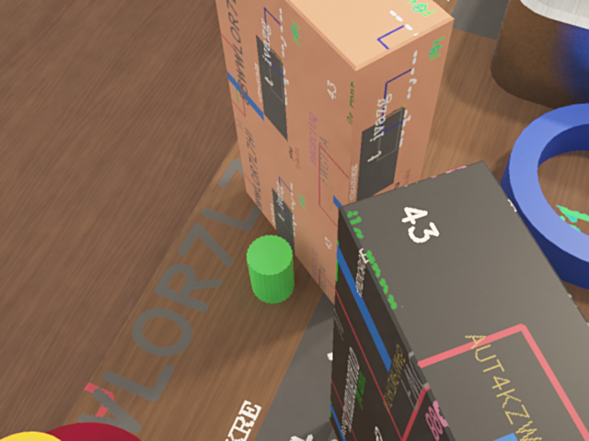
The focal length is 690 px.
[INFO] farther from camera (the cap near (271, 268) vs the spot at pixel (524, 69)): spot at pixel (524, 69)
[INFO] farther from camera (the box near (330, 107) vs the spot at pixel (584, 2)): spot at pixel (584, 2)
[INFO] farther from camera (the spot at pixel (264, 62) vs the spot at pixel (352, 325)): spot at pixel (264, 62)
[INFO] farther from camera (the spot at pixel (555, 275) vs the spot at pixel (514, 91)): spot at pixel (514, 91)
